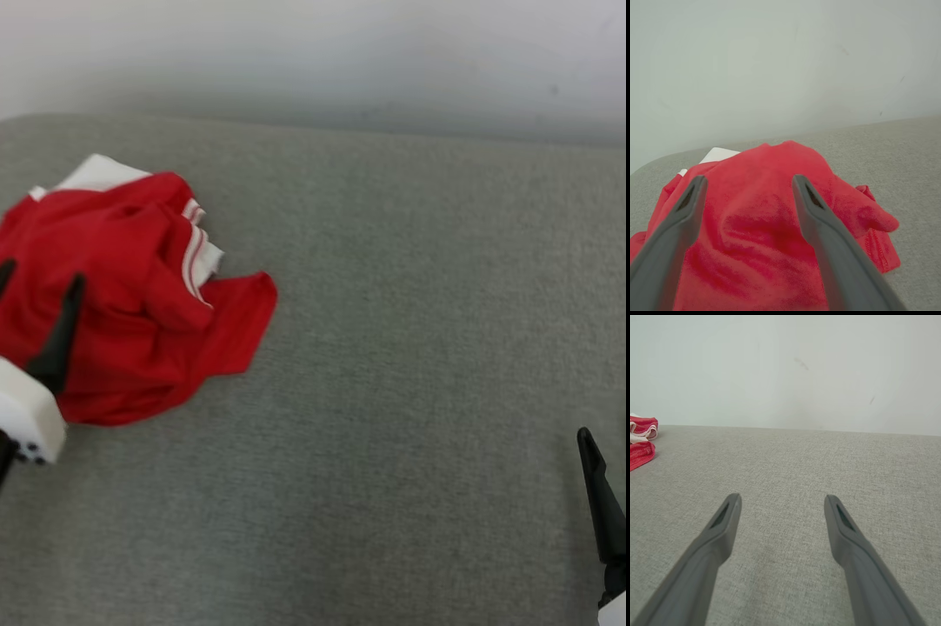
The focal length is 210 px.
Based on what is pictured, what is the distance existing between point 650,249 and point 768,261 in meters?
0.071

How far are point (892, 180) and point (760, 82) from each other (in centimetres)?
33.4

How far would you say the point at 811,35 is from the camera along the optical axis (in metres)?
0.433

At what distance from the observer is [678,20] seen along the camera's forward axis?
1.197ft

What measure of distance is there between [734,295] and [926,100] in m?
0.648

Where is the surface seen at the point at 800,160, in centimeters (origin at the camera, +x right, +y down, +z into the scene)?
(0.9, 0.3, 14.5)

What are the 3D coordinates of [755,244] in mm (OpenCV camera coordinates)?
(-17, 50, 119)

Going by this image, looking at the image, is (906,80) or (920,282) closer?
(920,282)

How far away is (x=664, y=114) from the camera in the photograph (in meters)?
0.480

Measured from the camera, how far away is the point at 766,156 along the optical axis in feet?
0.482

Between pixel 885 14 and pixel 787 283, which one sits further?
pixel 885 14

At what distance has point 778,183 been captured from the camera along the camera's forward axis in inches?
5.16

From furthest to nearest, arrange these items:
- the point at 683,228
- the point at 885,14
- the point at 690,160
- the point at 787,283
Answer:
the point at 885,14, the point at 690,160, the point at 787,283, the point at 683,228

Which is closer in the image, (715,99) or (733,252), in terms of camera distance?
(733,252)

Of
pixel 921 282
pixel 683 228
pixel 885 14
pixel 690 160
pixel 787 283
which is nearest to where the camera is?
pixel 683 228

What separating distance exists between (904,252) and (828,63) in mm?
394

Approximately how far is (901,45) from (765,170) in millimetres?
496

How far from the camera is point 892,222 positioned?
15.0 centimetres

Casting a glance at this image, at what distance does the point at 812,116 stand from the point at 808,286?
47.9cm

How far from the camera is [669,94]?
0.451 metres

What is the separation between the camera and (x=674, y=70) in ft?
1.380

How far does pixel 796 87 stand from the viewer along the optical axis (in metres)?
0.499

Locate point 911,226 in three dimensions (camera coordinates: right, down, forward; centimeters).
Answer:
(11.6, 6.6, 22.1)
